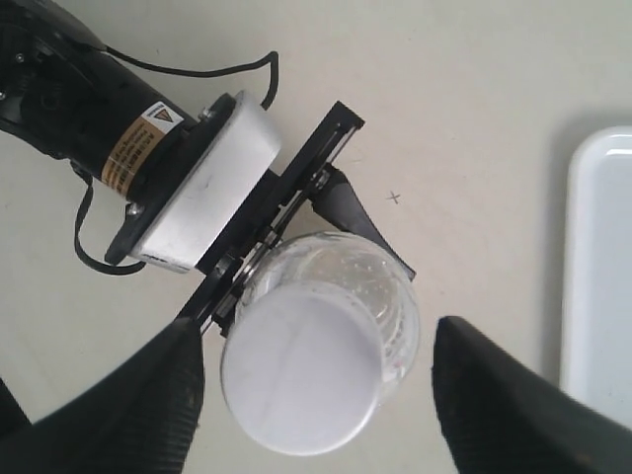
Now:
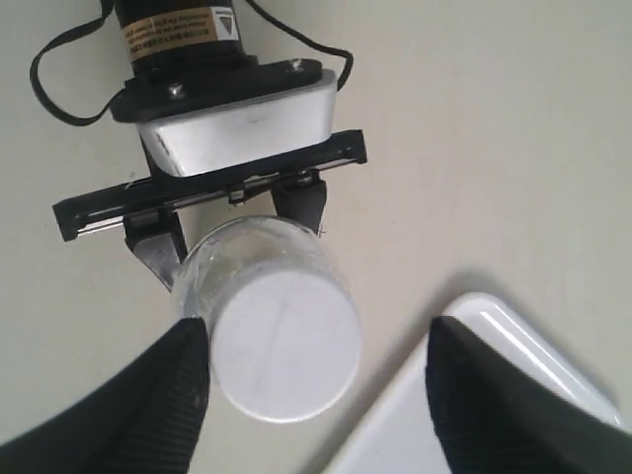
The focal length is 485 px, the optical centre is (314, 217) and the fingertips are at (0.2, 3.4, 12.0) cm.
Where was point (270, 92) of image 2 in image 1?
[201, 153]
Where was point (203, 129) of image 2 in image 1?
[173, 223]
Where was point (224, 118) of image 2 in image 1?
[181, 203]
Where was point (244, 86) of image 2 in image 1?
[182, 163]
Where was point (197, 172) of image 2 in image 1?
[199, 257]
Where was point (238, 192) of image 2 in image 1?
[269, 235]
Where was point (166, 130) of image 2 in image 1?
[148, 246]
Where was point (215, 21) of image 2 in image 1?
[152, 122]
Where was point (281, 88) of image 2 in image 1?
[208, 142]
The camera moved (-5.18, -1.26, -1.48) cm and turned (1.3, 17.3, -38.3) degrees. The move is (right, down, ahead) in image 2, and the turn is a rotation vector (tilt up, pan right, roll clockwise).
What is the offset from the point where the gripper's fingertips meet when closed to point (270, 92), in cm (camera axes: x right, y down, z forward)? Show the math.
Match in image 1: (201, 153)
Lens distortion: small
Without the rotation = (201, 153) rotated by (-1.3, -17.3, 38.3) degrees = (114, 45)
Disparity in x = 114 − 270 = -156 px
Pixels from centre = 114 − 314 = -200 px
Depth = (focal length × move right − pixels from centre × move ahead) ÷ disparity = (485 × (-5.18) − (-200) × (-1.48)) ÷ (-156) = (-2512.3 − 296) ÷ (-156) = -2808.3 ÷ (-156) = 18.0 cm
Right of the camera = (x − centre x) × depth ÷ focal length = (270 − 314) × 18.0 ÷ 485 = -1.6 cm
Down from the camera = (y − centre y) × depth ÷ focal length = (92 − 217) × 18.0 ÷ 485 = -4.6 cm
From the fingertips = (right, down, depth) − fingertips = (-1.6, -4.6, 18.0) − (0.2, 3.4, 12.0) = (-1.8, -8.0, 6.0) cm
Between the fingers? no
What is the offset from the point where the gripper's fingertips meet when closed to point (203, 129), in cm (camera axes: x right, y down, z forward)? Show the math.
Match in image 1: (173, 223)
Lens distortion: small
Without the rotation = (173, 223) rotated by (-1.3, -17.3, 38.3) degrees = (34, 82)
Disparity in x = 34 − 203 = -169 px
Pixels from centre = 34 − 314 = -280 px
Depth = (focal length × move right − pixels from centre × move ahead) ÷ disparity = (485 × (-5.18) − (-280) × (-1.48)) ÷ (-169) = (-2512.3 − 414.4) ÷ (-169) = -2926.7 ÷ (-169) = 17.3 cm
Right of the camera = (x − centre x) × depth ÷ focal length = (203 − 314) × 17.3 ÷ 485 = -4.0 cm
Down from the camera = (y − centre y) × depth ÷ focal length = (129 − 217) × 17.3 ÷ 485 = -3.1 cm
From the fingertips = (right, down, depth) − fingertips = (-4.0, -3.1, 17.3) − (0.2, 3.4, 12.0) = (-4.2, -6.5, 5.3) cm
Between the fingers? no
